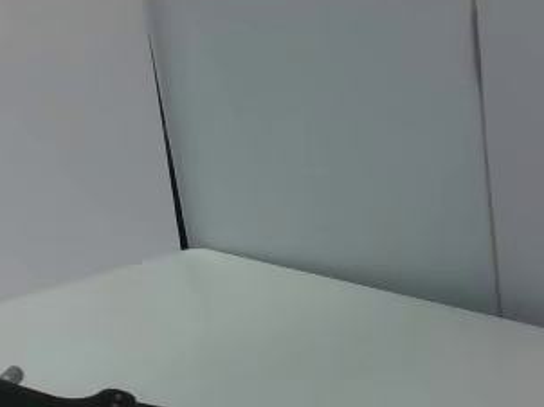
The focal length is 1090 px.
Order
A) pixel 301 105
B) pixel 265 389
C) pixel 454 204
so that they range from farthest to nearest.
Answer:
pixel 301 105 → pixel 454 204 → pixel 265 389

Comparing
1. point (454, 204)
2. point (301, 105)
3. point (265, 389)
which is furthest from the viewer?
point (301, 105)

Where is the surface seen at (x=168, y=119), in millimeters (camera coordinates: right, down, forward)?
(-98, -79, 1032)

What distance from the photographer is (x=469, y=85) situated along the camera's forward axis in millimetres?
730

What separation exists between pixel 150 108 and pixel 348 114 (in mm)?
254

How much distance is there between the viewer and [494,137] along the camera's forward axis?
2.371 ft

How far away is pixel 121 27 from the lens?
3.254ft

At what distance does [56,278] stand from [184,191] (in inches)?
5.99

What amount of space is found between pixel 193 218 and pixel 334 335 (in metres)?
0.325

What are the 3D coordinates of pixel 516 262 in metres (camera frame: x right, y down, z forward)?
(0.161, 0.039, 0.734)

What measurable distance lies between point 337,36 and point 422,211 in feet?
0.471

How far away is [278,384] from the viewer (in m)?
0.671

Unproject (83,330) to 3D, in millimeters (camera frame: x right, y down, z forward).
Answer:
(-145, 98, 832)

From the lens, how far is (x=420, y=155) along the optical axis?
0.781 m

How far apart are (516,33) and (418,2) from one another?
0.272 ft

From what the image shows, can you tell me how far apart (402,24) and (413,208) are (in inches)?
5.14

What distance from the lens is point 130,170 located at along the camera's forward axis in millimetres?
1011

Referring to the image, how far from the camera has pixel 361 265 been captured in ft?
2.830

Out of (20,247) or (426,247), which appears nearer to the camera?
(426,247)

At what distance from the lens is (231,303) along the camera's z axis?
855 millimetres

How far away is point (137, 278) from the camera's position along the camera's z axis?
0.967m

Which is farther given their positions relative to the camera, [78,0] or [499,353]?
[78,0]

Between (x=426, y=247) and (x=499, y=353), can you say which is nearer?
(x=499, y=353)
